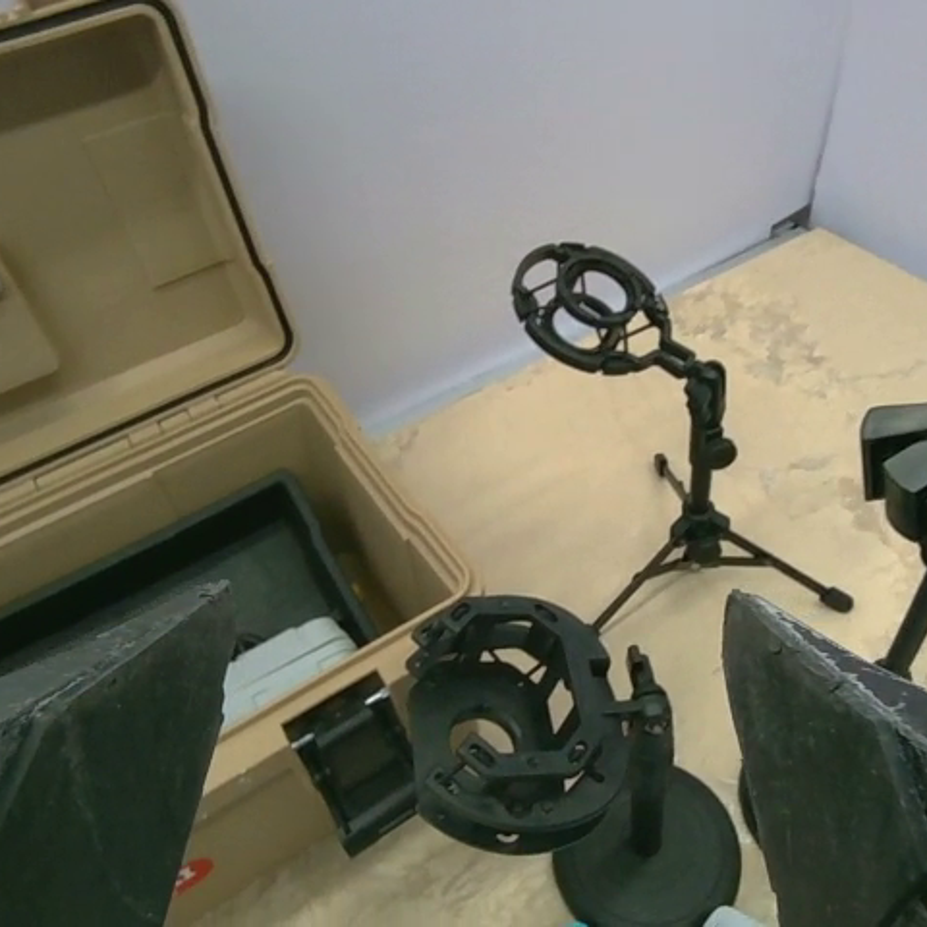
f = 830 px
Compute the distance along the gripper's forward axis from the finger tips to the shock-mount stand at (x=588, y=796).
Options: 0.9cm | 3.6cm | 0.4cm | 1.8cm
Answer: 3.6cm
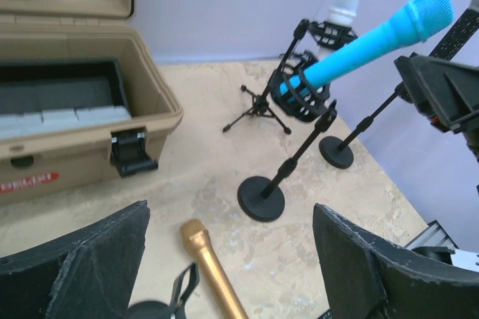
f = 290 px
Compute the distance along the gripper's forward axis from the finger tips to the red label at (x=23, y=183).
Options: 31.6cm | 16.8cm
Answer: 16.8cm
